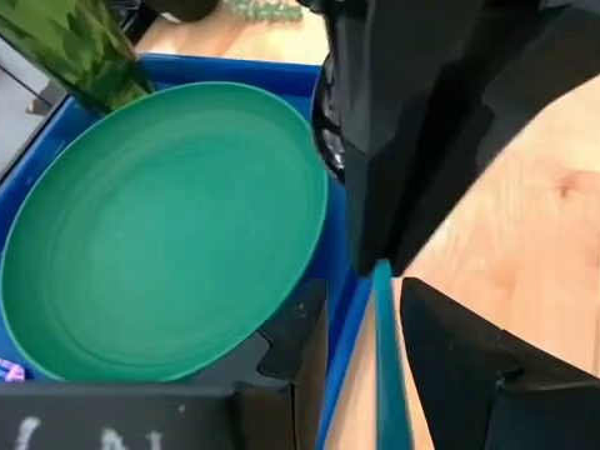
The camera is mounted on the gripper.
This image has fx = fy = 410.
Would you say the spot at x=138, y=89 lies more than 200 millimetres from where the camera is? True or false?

true

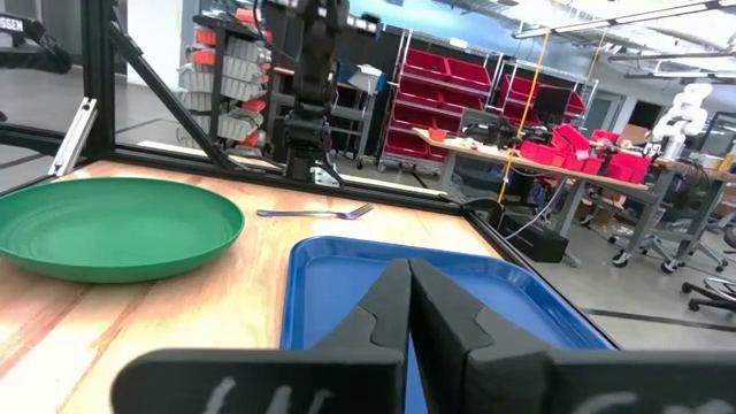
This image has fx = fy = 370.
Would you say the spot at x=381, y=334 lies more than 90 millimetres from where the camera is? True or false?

false

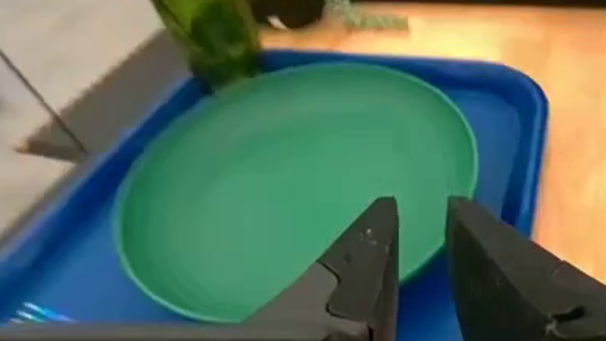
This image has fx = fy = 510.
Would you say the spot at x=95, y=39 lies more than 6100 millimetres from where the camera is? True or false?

false

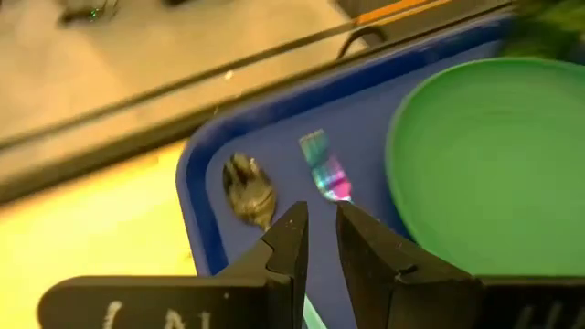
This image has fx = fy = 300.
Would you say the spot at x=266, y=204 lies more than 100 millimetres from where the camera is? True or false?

true

